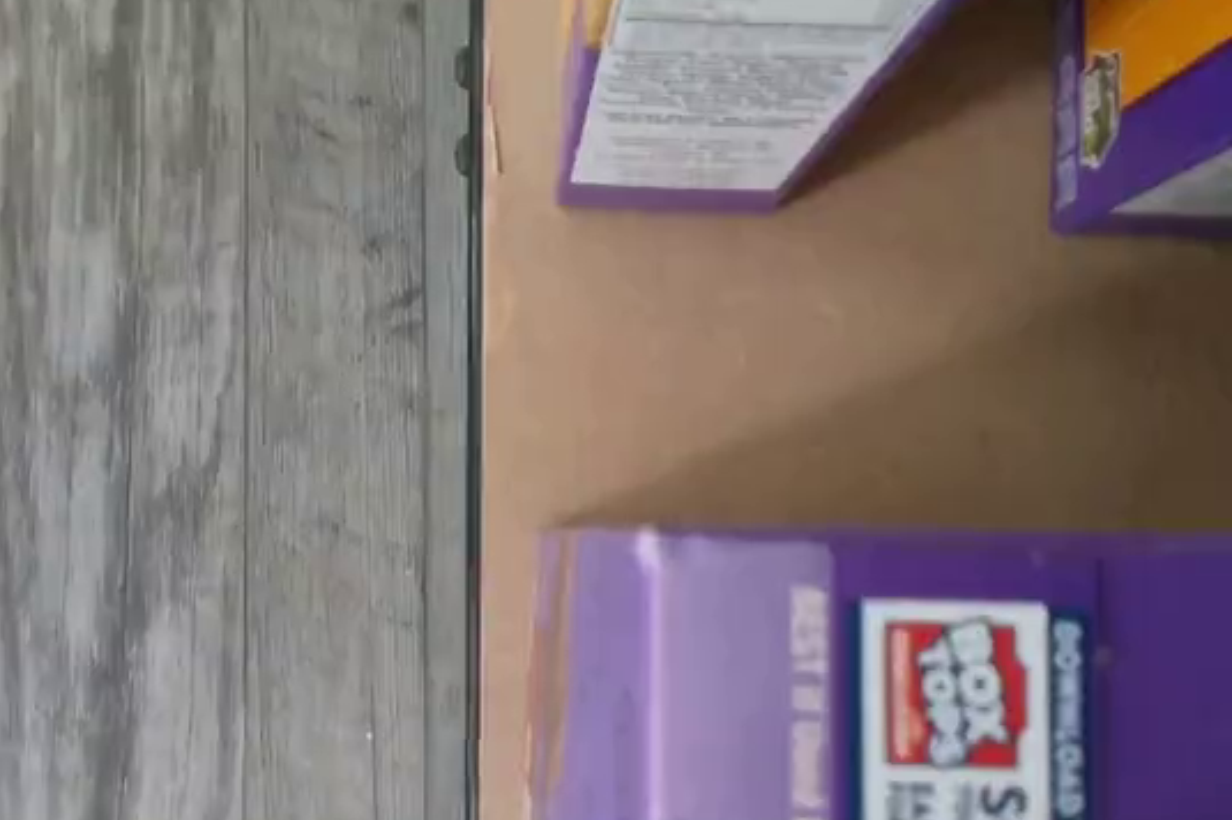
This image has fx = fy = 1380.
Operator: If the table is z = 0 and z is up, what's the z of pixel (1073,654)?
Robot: Measured up from the table, pixel (1073,654) is at 20.0 centimeters.
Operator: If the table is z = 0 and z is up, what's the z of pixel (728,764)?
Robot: Measured up from the table, pixel (728,764) is at 19.9 centimeters.
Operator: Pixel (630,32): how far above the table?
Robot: Measured up from the table, pixel (630,32) is at 10.7 centimeters.
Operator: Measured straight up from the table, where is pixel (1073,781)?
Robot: Pixel (1073,781) is 20.0 centimeters above the table.
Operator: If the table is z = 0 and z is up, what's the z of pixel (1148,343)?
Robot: Pixel (1148,343) is 0.0 centimeters above the table.
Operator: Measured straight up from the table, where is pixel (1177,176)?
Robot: Measured up from the table, pixel (1177,176) is at 4.8 centimeters.
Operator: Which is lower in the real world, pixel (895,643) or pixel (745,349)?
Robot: Of pixel (895,643) and pixel (745,349), pixel (745,349) is lower.
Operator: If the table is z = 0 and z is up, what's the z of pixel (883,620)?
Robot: Relative to the table, the height of pixel (883,620) is 20.0 centimeters.
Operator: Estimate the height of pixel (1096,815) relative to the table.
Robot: Measured up from the table, pixel (1096,815) is at 20.0 centimeters.
